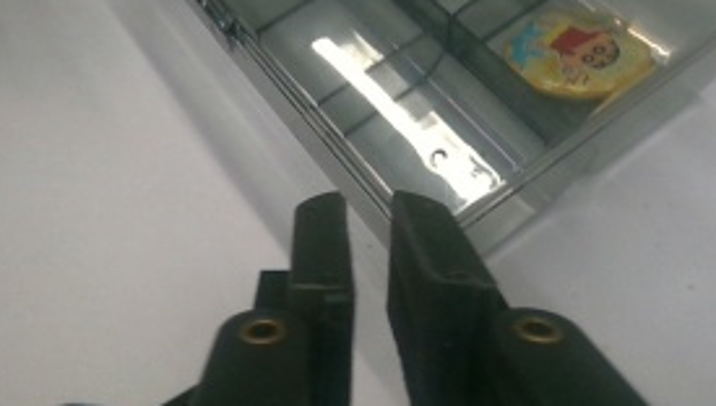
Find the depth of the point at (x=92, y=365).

168 millimetres

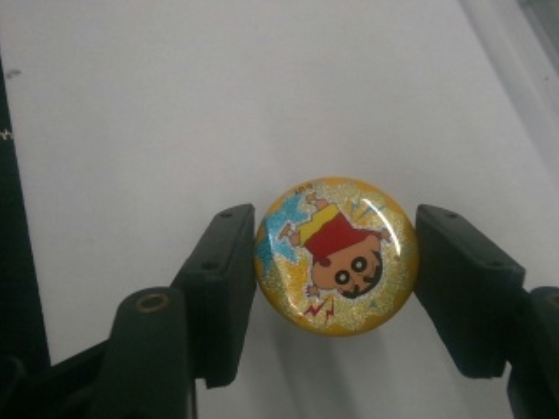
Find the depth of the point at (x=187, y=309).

68 millimetres

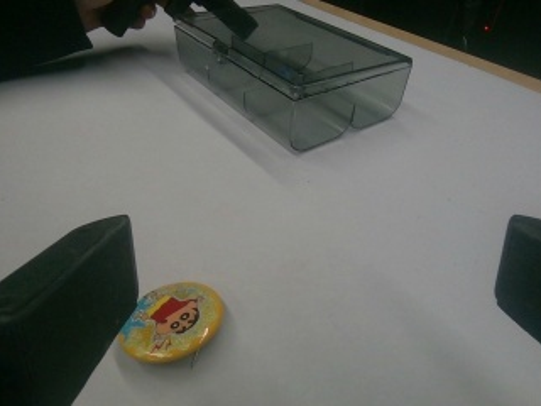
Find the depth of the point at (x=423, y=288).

183 millimetres

